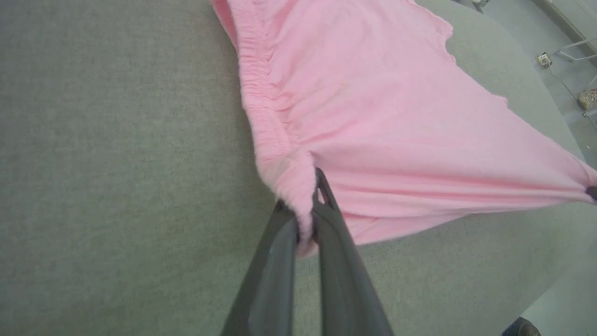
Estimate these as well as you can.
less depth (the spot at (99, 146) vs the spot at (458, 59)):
spot at (99, 146)
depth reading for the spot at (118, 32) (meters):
0.153
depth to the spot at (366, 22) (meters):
0.244
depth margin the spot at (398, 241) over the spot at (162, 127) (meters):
0.036
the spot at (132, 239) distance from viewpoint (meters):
0.118
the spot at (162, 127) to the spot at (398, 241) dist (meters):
0.188
